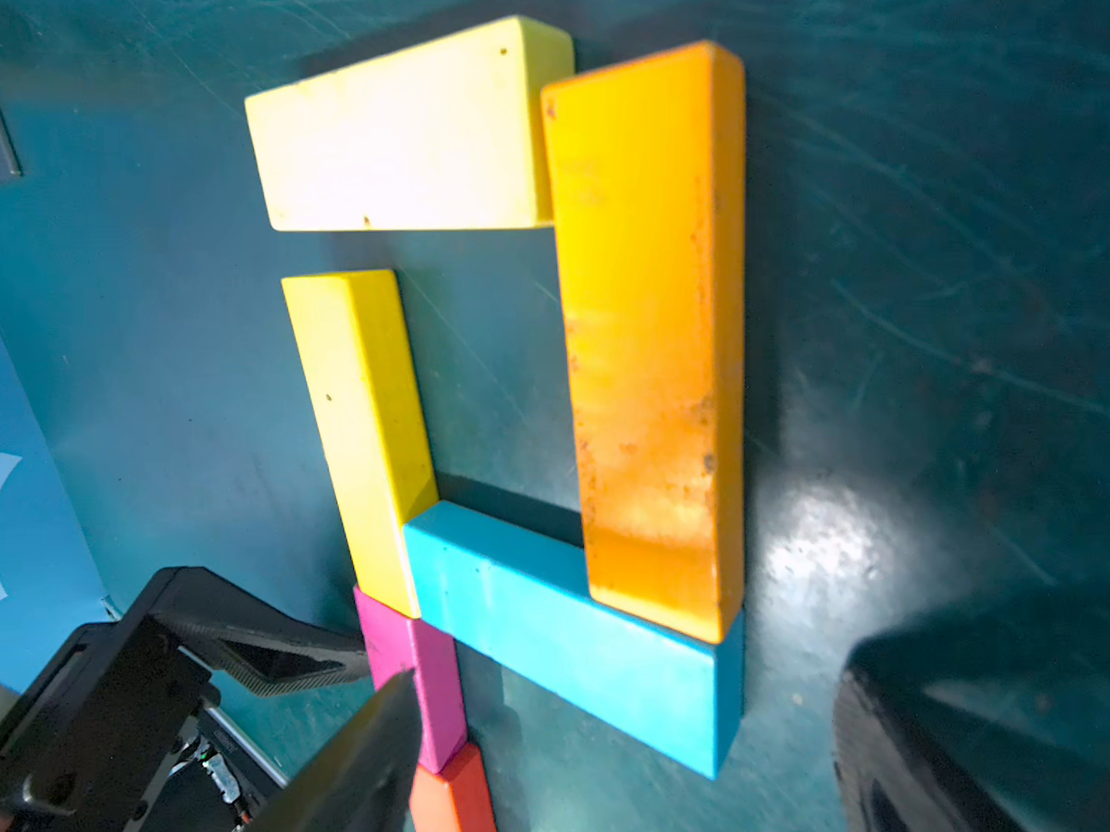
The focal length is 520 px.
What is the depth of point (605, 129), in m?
0.077
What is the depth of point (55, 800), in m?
0.153
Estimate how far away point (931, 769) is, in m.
0.071
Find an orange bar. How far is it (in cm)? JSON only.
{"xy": [642, 125], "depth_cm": 7.4}
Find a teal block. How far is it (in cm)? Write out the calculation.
Location: (499, 581)
Endpoints: (405, 528), (742, 705)
Apparent size = sqrt((742 - 405)^2 + (705 - 528)^2) = 381 px
True size ≈ 9.2 cm
Distance from the camera = focal length * true size / apparent size = 520 * 9.2 / 381 = 12.6 cm
